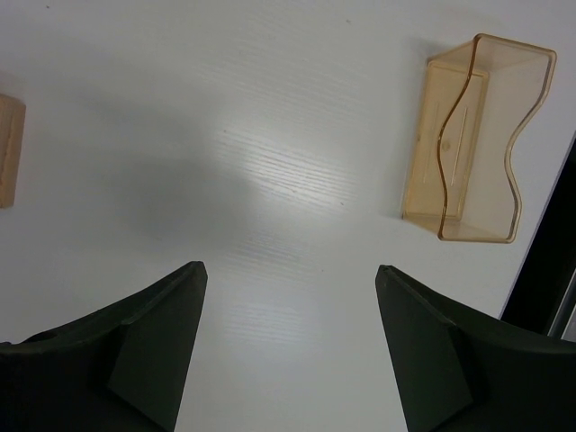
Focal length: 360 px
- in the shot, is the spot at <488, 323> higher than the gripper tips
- no
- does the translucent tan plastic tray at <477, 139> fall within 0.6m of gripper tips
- yes
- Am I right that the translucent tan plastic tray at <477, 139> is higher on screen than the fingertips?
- yes
